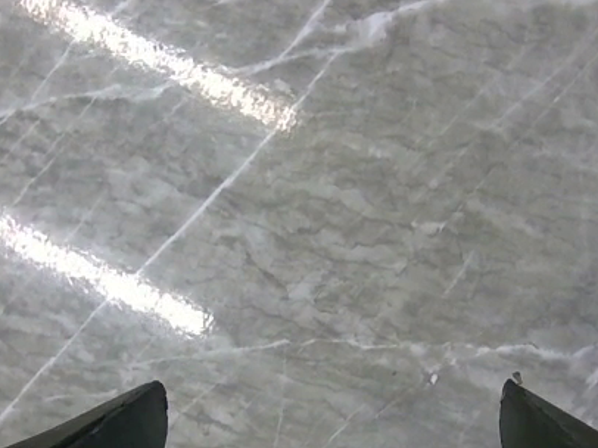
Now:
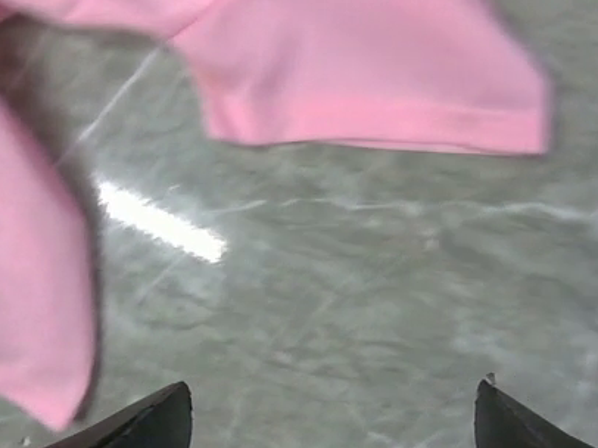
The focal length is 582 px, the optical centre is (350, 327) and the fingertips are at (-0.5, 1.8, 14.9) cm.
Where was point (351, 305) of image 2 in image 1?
[362, 431]
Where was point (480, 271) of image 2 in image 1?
[477, 402]
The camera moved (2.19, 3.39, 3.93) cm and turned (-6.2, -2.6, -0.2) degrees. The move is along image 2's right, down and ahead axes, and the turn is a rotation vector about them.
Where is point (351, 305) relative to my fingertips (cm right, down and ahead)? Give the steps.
Same point in image 1: (362, 431)
Lens distortion: small
Corrected for the turn = (362, 431) rotated by (6.2, 2.6, 0.2) degrees = (388, 367)
Parallax in y = 367 - 305 = 62 px
Pixels from centre = 367 - 327 = 40 px
Depth = (focal length * move down - pixels from centre * move ahead) / parallax = (582 * 3.39 - 40 * 3.93) / 62 = (1972.98 - 157.2) / 62 = 1815.78 / 62 = 29.3 cm
Right of the camera = (x - centre x) * depth / focal length = (351 - 350) * 29.3 / 582 = 0.1 cm
Down from the camera = (y - centre y) * depth / focal length = (305 - 327) * 29.3 / 582 = -1.1 cm
From the fingertips = (right, down, depth) - fingertips = (0.1, -1.1, 29.3) - (-0.5, 1.8, 14.9) = (0.6, -2.9, 14.4) cm
Would closing now pinch that exact spot? no
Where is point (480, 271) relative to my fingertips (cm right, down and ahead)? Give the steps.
Same point in image 1: (477, 402)
Lens distortion: small
Corrected for the turn = (477, 402) rotated by (6.2, 2.6, 0.2) degrees = (504, 340)
Parallax in y = 340 - 271 = 69 px
Pixels from centre = 340 - 327 = 13 px
Depth = (focal length * move down - pixels from centre * move ahead) / parallax = (582 * 3.39 - 13 * 3.93) / 69 = (1972.98 - 51.09) / 69 = 1921.89 / 69 = 27.9 cm
Right of the camera = (x - centre x) * depth / focal length = (480 - 350) * 27.9 / 582 = 6.2 cm
Down from the camera = (y - centre y) * depth / focal length = (271 - 327) * 27.9 / 582 = -2.7 cm
From the fingertips = (right, down, depth) - fingertips = (6.2, -2.7, 27.9) - (-0.5, 1.8, 14.9) = (6.7, -4.5, 13.0) cm
Would closing now pinch that exact spot? no
